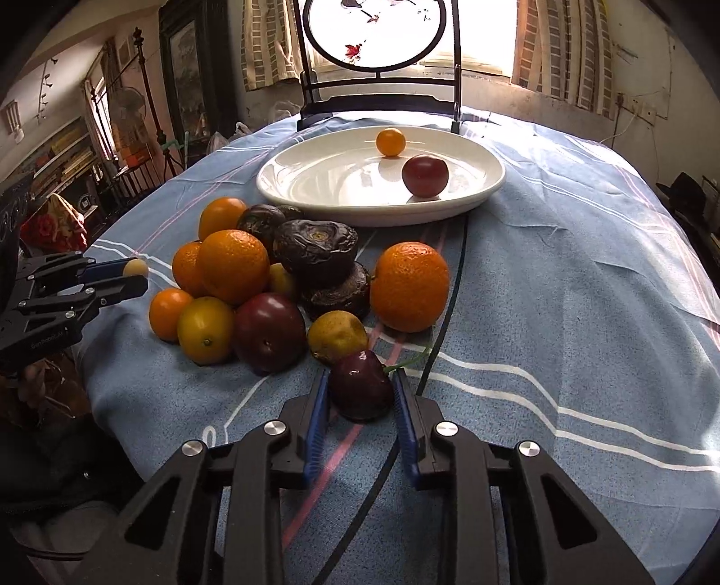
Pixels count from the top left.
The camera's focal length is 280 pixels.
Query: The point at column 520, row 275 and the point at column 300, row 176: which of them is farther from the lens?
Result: point at column 300, row 176
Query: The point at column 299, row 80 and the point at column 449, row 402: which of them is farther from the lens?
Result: point at column 299, row 80
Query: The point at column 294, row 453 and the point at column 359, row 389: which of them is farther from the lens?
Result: point at column 359, row 389
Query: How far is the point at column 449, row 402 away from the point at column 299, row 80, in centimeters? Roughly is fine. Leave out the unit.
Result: 148
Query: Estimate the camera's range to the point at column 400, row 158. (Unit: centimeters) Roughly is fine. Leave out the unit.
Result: 31
